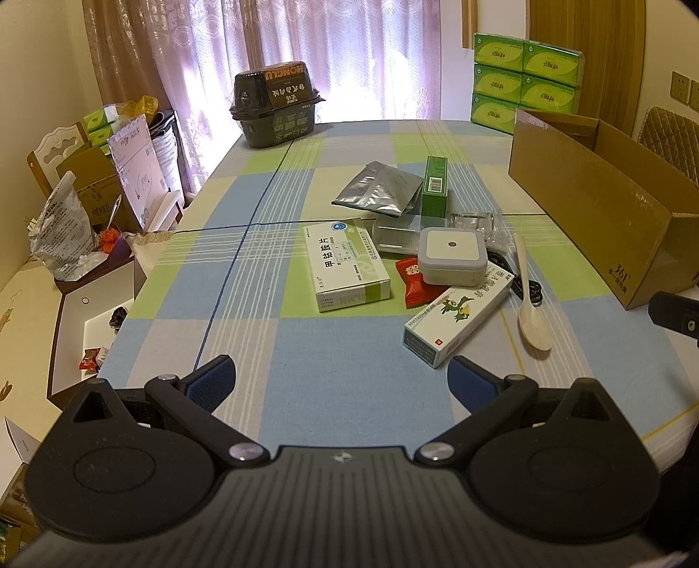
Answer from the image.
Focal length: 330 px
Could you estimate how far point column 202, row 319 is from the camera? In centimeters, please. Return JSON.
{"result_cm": 31.3}

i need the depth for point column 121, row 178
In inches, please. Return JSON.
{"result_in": 35.0}

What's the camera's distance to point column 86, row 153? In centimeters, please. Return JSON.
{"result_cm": 78.9}

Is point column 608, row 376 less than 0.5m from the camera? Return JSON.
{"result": true}

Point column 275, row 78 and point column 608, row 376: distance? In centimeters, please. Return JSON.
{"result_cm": 70.9}

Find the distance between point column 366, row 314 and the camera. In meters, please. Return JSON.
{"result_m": 0.305}

